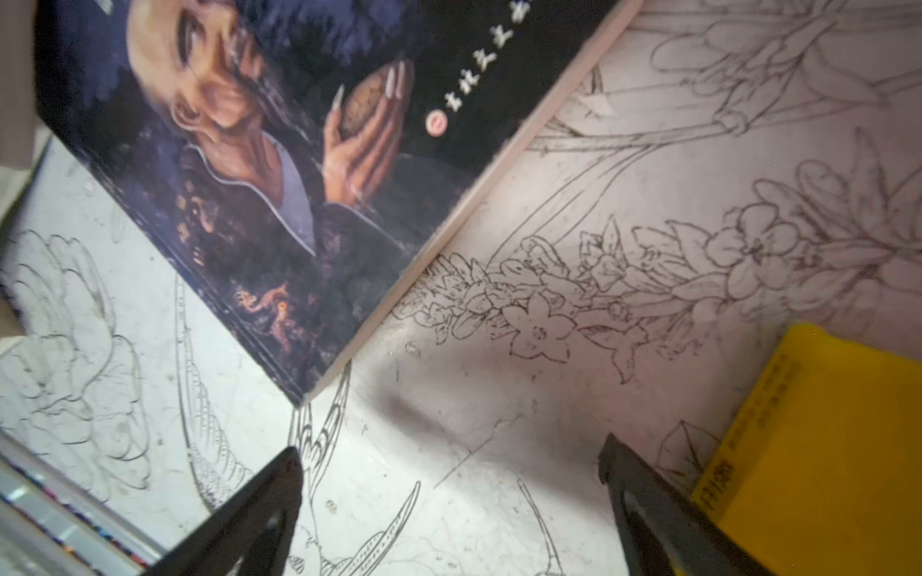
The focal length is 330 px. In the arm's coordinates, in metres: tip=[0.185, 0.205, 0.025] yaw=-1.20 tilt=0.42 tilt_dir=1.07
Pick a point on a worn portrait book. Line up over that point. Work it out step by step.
Worn portrait book: at (299, 137)
Spot straight below the gripper: (462, 430)
Offset right in the picture ≈ -0.041 m
Offset up in the picture ≈ 0.087 m
Picture right, in the arm's axes = (cos(yaw), sin(yaw)) = (cos(-1.20), sin(-1.20)) = (0.362, -0.932)
Picture up, in the arm's axes = (-sin(yaw), cos(yaw)) = (0.932, 0.362)
Move = offset right × picture right + offset up × picture up = -0.041 × (0.362, -0.932) + 0.087 × (0.932, 0.362) = (0.066, 0.070) m
New position = tip + move = (0.185, 0.205) + (0.066, 0.070) = (0.251, 0.275) m
Distance to move = √(0.066² + 0.070²) = 0.096 m
Lined up to begin with (within 0.02 m)? 0.096 ≥ 0.02, so no
